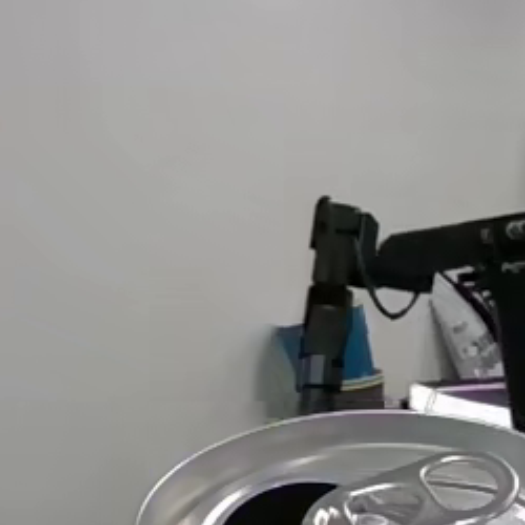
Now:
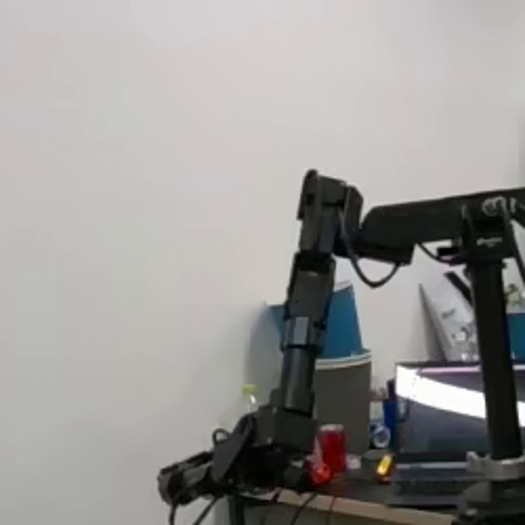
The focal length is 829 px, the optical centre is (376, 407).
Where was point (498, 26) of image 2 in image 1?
[499, 34]
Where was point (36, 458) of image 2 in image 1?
[44, 496]
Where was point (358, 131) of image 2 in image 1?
[362, 146]
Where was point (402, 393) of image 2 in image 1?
[416, 414]
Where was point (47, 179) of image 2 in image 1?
[47, 209]
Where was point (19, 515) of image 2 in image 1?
out of view
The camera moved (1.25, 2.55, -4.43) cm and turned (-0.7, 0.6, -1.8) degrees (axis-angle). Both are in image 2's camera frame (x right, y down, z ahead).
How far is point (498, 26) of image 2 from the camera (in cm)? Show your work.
Same point in image 1: (499, 34)
Lens distortion: small
Without the rotation = (499, 34) rotated by (0.7, -0.6, 1.8) degrees = (503, 26)
Shift in x = 503 - 498 = 5 px, too small to triangulate
Estimated depth ≈ 278.5 cm
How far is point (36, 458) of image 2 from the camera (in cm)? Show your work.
Same point in image 1: (44, 496)
Lens distortion: small
Without the rotation = (44, 496) rotated by (0.7, -0.6, 1.8) degrees = (32, 475)
Shift in y = 475 - 458 = 17 px
Pixels from centre = 475 - 407 = 68 px
Depth = (focal length × move down - pixels from centre × move ahead) / shift = (829 × 2.55 - 68 × (-4.43)) / 17 = (2113.95 - (-301.24)) / 17 = 2415.19 / 17 = 142.1 cm
